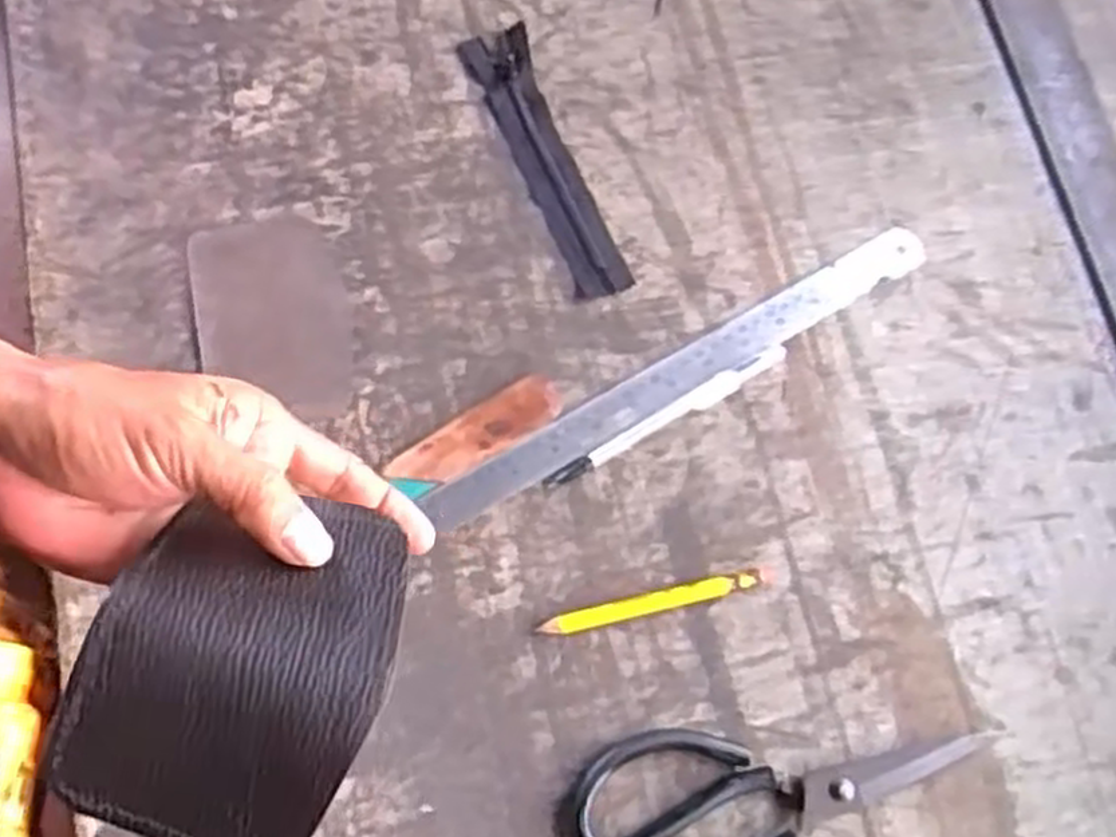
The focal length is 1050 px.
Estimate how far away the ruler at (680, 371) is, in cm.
58.9
